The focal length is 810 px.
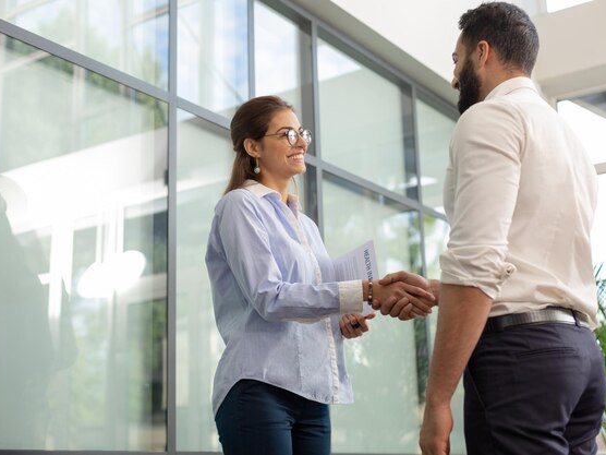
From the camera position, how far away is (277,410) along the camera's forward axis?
178cm

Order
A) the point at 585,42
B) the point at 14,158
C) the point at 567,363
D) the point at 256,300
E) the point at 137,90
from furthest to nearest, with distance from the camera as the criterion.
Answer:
1. the point at 585,42
2. the point at 137,90
3. the point at 14,158
4. the point at 256,300
5. the point at 567,363

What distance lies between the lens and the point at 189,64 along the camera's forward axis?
11.9ft

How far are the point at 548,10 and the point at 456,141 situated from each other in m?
5.86

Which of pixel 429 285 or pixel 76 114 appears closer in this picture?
pixel 429 285

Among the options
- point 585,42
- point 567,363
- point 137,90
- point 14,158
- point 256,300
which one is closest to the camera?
point 567,363

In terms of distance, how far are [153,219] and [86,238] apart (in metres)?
0.35

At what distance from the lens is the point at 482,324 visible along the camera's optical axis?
4.44 feet

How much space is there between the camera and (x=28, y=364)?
2687 mm

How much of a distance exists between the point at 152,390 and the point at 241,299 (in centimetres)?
134

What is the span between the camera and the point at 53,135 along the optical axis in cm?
294

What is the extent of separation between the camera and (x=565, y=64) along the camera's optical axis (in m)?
6.48

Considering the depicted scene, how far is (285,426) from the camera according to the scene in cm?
178

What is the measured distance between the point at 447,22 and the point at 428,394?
4.71 m

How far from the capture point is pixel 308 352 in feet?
6.22

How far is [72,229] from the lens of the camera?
2.93 metres

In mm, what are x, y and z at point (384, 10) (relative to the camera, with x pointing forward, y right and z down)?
(4951, 495, -1321)

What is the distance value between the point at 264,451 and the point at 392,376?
10.1ft

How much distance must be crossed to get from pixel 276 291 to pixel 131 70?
180 cm

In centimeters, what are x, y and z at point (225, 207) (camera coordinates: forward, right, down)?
(195, -19, -5)

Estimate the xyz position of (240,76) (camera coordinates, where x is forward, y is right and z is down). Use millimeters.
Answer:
(3932, -302, -726)

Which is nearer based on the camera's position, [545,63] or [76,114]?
[76,114]

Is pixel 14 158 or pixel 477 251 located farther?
pixel 14 158
